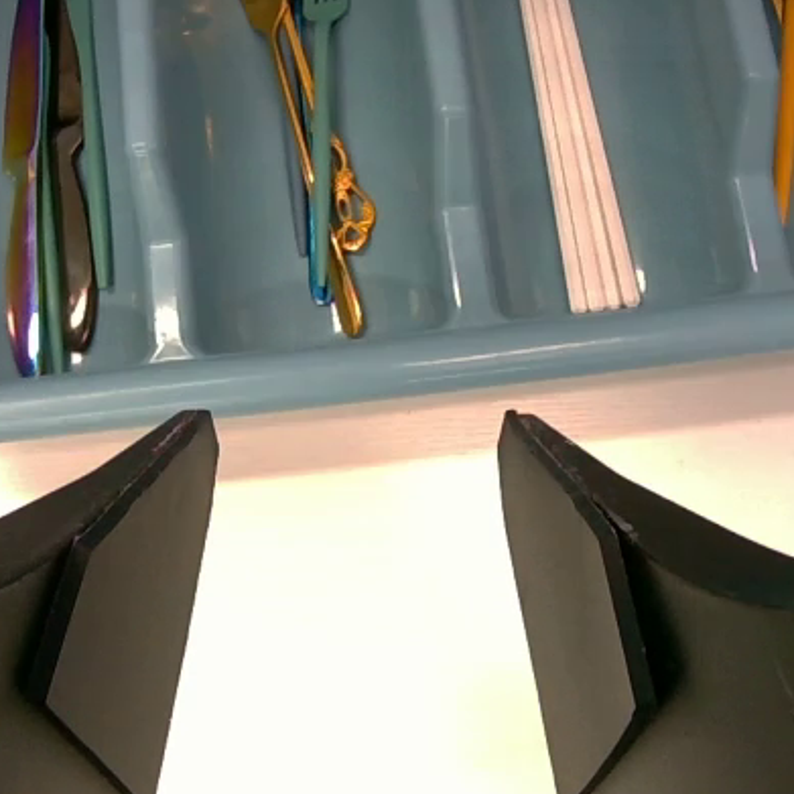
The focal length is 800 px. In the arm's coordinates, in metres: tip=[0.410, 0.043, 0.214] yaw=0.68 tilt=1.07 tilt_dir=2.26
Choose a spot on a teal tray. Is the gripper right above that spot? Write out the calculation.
Teal tray: pixel (319, 386)
Spot straight below the gripper: (365, 466)
Error right in the image ≈ -0.015 m
Error up in the image ≈ 0.023 m
Image right, in the arm's axes = (cos(yaw), sin(yaw)) = (cos(0.68), sin(0.68)) = (0.778, 0.629)
Image up, in the arm's axes = (-sin(yaw), cos(yaw)) = (-0.629, 0.778)
Move = error right · image right + error up · image up = -0.015 · (0.778, 0.629) + 0.023 · (-0.629, 0.778) = (-0.026, 0.008) m
Goal = tip + move = (0.410, 0.043) + (-0.026, 0.008) = (0.384, 0.051) m
Length of the move = √((-0.026)² + 0.008²) = 0.027 m
Lined up (within 0.02 m)? 0.027 ≥ 0.02, so no
